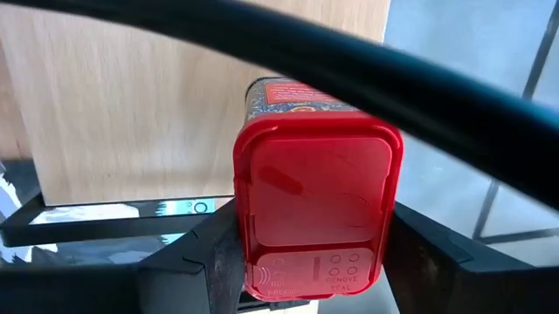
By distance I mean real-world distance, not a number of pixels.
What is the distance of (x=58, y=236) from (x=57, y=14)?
11.3 centimetres

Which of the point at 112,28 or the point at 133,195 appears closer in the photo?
the point at 112,28

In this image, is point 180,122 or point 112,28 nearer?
point 112,28

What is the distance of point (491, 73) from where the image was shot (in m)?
1.352

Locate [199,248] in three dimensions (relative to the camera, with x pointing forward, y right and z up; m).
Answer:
(0.065, -0.020, -0.021)

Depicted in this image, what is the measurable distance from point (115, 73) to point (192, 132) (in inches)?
1.92

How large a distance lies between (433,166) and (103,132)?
158.8 centimetres

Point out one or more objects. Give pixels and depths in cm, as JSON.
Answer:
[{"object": "red-lidded spice tin", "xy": [312, 221], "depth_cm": 8.0}]

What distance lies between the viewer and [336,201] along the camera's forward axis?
0.078 metres

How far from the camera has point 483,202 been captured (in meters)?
1.677

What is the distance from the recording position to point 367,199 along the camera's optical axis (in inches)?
3.11

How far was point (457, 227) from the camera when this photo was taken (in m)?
1.696

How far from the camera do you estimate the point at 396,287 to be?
0.084 m

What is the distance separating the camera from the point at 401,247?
81mm

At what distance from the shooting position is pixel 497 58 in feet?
4.361

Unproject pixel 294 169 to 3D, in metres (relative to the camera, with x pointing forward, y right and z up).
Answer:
(0.073, 0.003, -0.003)

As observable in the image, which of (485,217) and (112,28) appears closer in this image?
(112,28)

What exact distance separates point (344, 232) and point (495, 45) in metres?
1.645
